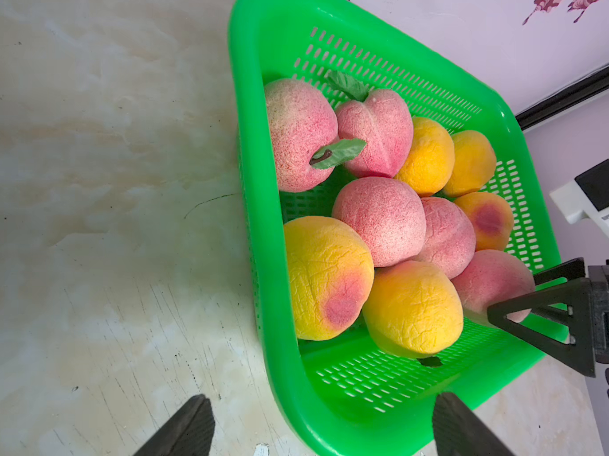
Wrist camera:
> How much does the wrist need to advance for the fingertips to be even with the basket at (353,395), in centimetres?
About 5.7 cm, forward only.
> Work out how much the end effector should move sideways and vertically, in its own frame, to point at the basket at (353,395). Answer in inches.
Go 0.8 in right and 2.6 in down.
